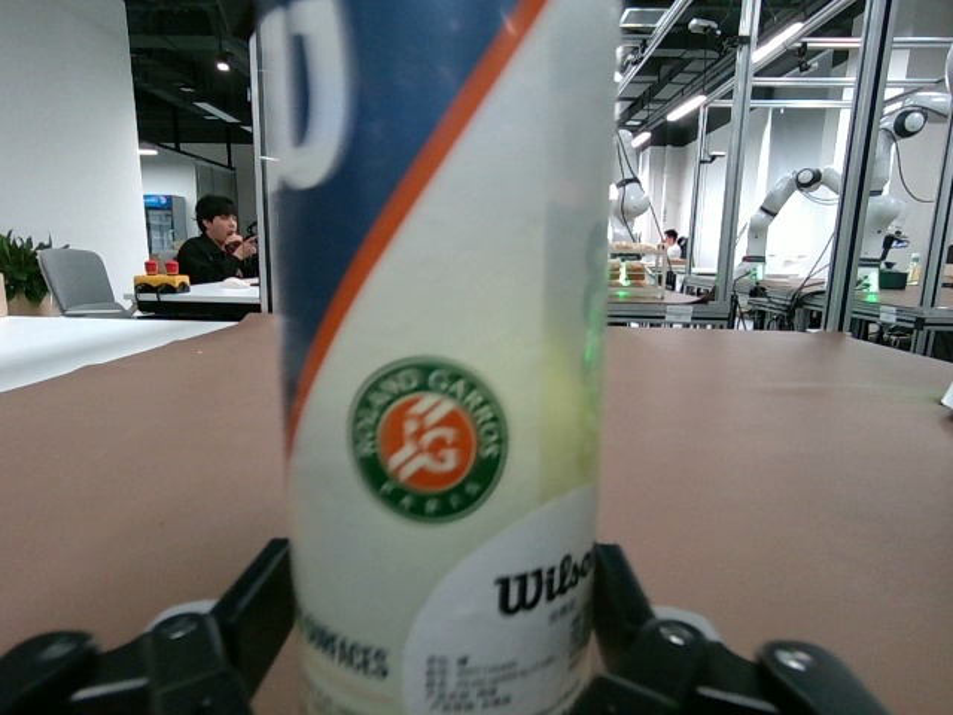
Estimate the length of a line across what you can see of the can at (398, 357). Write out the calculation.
True size ~ 6.4 cm
Endpoints: (283, 357), (600, 357)
Size in the image = 600 - 283 = 317 px
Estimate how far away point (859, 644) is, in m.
0.23
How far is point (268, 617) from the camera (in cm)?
13.3
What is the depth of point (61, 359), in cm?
76.2
